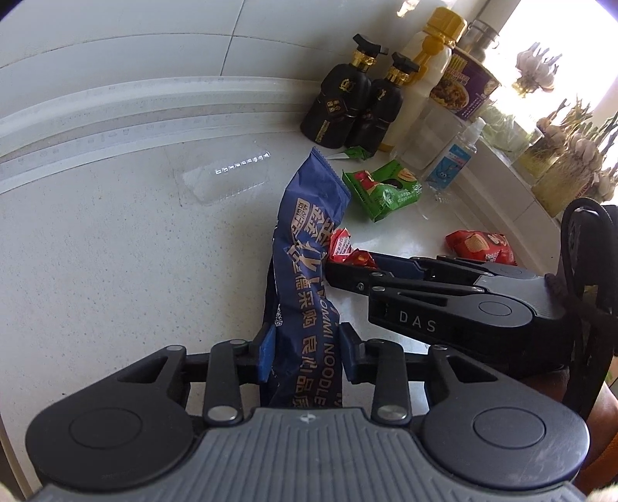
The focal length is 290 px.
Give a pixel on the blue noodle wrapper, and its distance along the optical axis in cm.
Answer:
(309, 247), 13.6 cm

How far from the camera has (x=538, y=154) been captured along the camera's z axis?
29.7cm

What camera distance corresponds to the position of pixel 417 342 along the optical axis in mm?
195

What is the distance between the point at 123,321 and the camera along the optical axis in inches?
5.07

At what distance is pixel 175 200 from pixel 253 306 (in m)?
0.098

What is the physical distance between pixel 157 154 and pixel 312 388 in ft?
0.703

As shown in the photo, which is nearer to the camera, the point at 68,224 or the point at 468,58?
the point at 68,224

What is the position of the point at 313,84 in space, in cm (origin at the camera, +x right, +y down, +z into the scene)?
(0.7, -20.5, 28.7)

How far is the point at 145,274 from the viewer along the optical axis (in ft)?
0.488

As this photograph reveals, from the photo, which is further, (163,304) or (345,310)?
(345,310)

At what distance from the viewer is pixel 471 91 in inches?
11.96

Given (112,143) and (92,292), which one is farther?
(112,143)

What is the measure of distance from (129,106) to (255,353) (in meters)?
0.220

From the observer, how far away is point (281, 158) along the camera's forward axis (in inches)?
10.32

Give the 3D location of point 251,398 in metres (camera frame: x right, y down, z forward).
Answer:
(-0.028, 0.068, 0.129)

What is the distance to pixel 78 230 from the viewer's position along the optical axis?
0.143 metres

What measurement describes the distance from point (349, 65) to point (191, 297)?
0.265 m

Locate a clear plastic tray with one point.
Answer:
(224, 178)

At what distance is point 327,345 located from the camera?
12.2 centimetres
